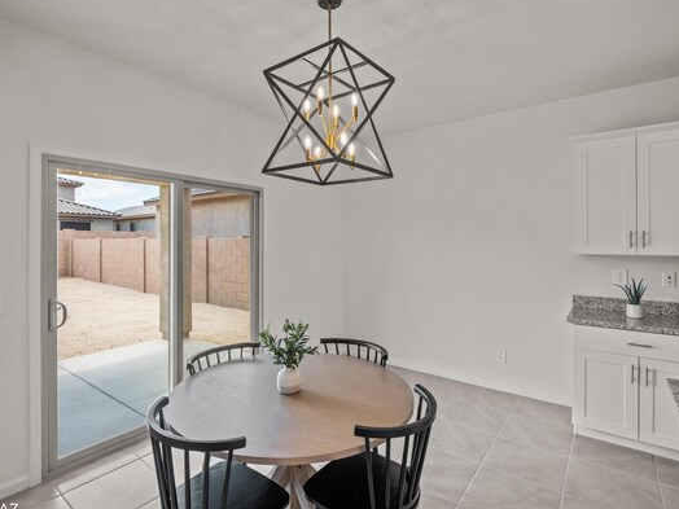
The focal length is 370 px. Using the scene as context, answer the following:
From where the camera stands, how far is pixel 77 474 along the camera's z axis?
2.35 m

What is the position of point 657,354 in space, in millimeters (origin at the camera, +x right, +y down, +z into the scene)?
(2251, 712, 2766)

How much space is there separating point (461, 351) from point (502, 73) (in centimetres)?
275

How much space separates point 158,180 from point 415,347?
3.30 meters

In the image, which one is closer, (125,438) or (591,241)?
(125,438)

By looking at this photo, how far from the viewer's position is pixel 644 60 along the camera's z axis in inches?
112

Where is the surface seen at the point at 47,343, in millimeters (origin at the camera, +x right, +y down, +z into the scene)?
(-1898, 581, 2307)

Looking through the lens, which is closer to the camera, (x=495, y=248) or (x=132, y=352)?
(x=132, y=352)

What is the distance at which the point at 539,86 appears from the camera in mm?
3255

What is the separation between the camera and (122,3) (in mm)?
2038

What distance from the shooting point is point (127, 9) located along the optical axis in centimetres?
209

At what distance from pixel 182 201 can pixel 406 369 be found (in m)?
3.14

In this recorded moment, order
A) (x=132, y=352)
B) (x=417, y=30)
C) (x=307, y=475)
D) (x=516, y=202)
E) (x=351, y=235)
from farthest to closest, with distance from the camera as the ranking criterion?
(x=351, y=235), (x=516, y=202), (x=132, y=352), (x=417, y=30), (x=307, y=475)

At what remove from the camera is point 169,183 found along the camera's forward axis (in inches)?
119

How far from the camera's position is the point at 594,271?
11.3 ft

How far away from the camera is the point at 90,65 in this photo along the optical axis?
8.15 ft

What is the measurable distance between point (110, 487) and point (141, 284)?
4.73 ft

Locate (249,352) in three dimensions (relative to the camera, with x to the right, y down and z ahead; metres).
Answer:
(-0.91, 0.98, 3.66)

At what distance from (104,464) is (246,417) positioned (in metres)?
1.64

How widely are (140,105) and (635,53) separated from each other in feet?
11.8

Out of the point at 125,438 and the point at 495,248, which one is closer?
the point at 125,438

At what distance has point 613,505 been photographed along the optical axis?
2262 millimetres

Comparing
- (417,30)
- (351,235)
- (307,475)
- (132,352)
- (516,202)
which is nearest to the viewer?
(307,475)
